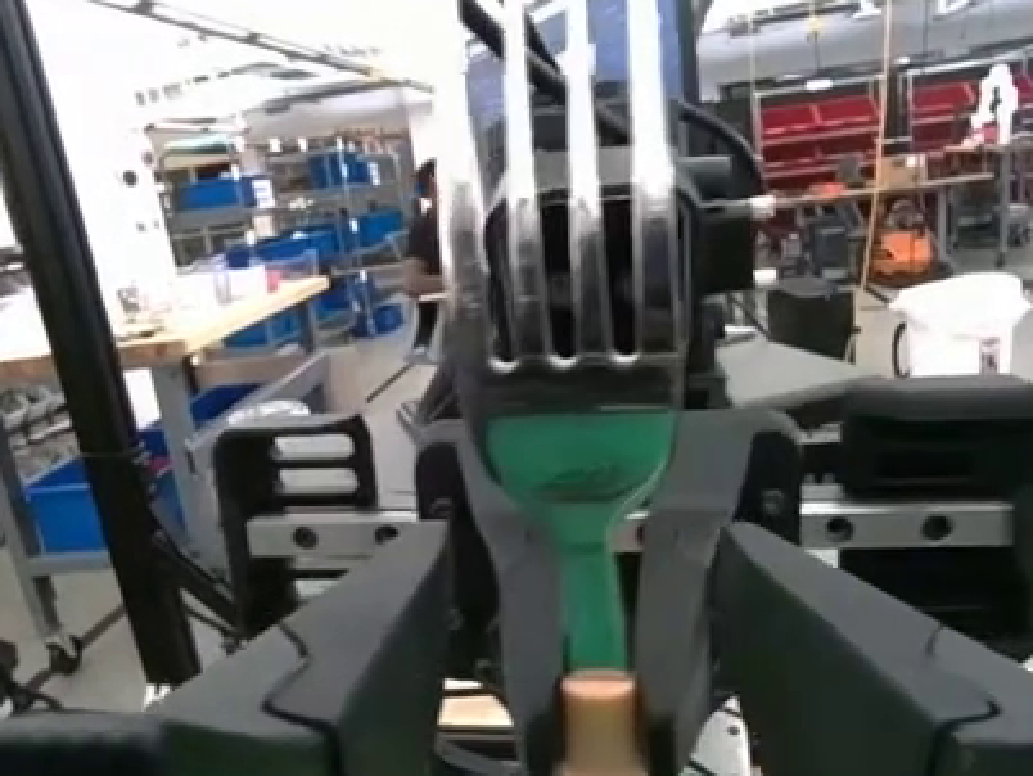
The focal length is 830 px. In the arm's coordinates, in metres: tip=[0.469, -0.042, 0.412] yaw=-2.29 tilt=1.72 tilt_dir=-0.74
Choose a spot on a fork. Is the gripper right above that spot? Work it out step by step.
Fork: pixel (571, 412)
Where the gripper would land: (573, 557)
Gap right in the picture ≈ 0.002 m
Gap up in the picture ≈ 0.001 m
Picture right, in the arm's axes = (cos(yaw), sin(yaw)) = (cos(-2.29), sin(-2.29)) = (-0.659, -0.752)
Picture up, in the arm's axes = (-sin(yaw), cos(yaw)) = (0.752, -0.659)
Move = gap right × picture right + gap up × picture up = 0.002 × (-0.659, -0.752) + 0.001 × (0.752, -0.659) = (-0.001, -0.002) m
Goal = tip + move = (0.469, -0.042) + (-0.001, -0.002) = (0.468, -0.044) m
Length of the move = √((-0.001)² + (-0.002)²) = 0.002 m
Lined up (within 0.02 m)? 0.002 < 0.02, so yes
